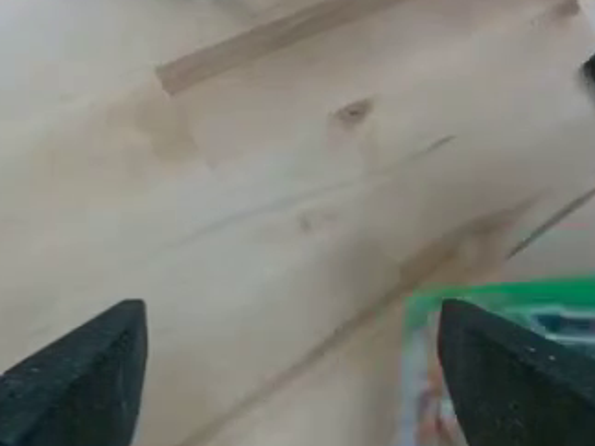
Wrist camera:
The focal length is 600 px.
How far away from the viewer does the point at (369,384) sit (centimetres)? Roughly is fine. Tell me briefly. The range from the camera to the point at (369,384) is 22 cm.
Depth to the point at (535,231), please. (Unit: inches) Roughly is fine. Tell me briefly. From where the picture was taken, the point at (535,231) is about 11 in away.
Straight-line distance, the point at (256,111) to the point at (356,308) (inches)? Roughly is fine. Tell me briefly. Between the point at (256,111) and the point at (356,308), the distance is 3 in.
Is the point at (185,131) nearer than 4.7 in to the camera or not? No.
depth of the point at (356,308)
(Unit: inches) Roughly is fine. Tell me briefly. The point at (356,308) sits 9 in from the camera.
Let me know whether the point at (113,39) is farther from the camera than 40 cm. No.
